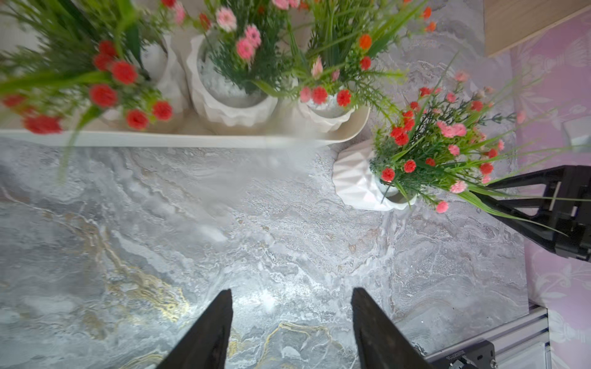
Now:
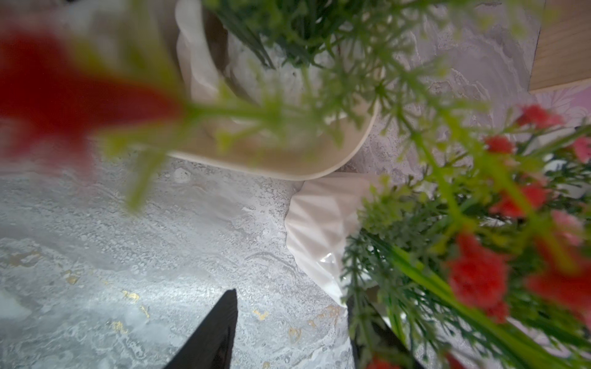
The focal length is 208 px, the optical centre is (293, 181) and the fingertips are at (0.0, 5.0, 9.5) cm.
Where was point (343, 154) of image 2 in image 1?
[356, 129]
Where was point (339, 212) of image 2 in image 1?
[363, 156]
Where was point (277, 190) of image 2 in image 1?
[324, 162]
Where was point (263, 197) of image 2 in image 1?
[317, 167]
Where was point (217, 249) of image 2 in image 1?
[300, 200]
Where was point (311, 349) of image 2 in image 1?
[365, 258]
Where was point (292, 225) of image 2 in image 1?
[338, 177]
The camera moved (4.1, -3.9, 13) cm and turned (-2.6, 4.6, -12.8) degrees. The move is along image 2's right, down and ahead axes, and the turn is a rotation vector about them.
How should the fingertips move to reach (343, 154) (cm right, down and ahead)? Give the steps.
Same point in image 1: (356, 129)
Lens distortion: small, but non-square pixels can throw off triangulation
Depth ≈ 10.8 cm
Right of the camera = (x - centre x) * depth / focal length = (343 - 293) * 10.8 / 208 = 2.6 cm
Down from the camera = (y - centre y) * depth / focal length = (154 - 181) * 10.8 / 208 = -1.4 cm
Offset = (right, down, depth) - fingertips = (2.6, -1.4, 10.8) - (0.0, 5.0, 9.5) = (2.6, -6.4, 1.3) cm
Would closing now pinch that exact spot? no
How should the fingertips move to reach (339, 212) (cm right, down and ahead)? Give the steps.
Same point in image 1: (363, 156)
Lens distortion: small, but non-square pixels can throw off triangulation
Depth ≈ 12.6 cm
Right of the camera ≈ 2.8 cm
Down from the camera ≈ 1.7 cm
Offset = (right, down, depth) - fingertips = (2.8, 1.7, 12.6) - (0.0, 5.0, 9.5) = (2.8, -3.3, 3.1) cm
Would closing now pinch that exact spot? no
